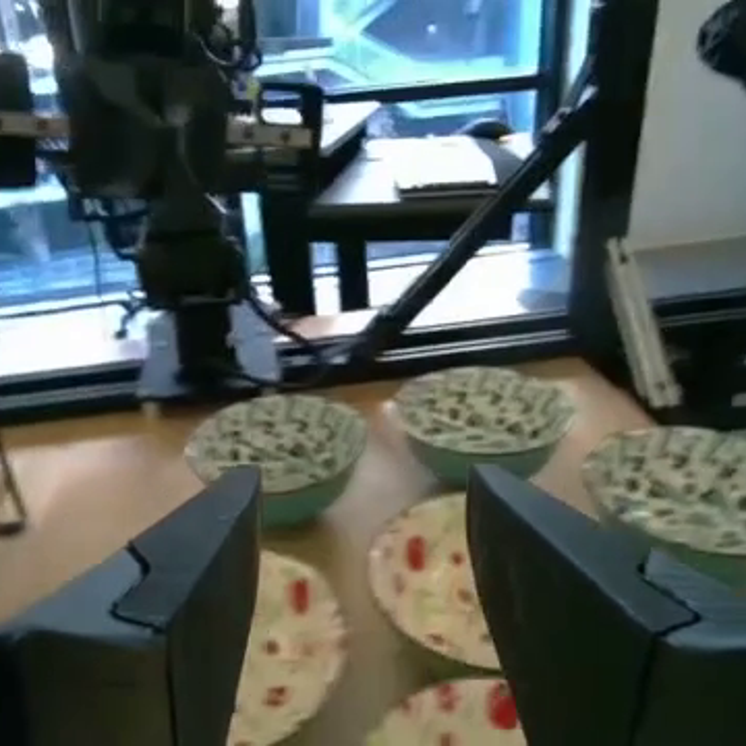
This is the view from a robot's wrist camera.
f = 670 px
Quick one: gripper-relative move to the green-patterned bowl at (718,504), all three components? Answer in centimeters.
Go 23.5 cm to the right, 15.1 cm down and 25.2 cm forward.

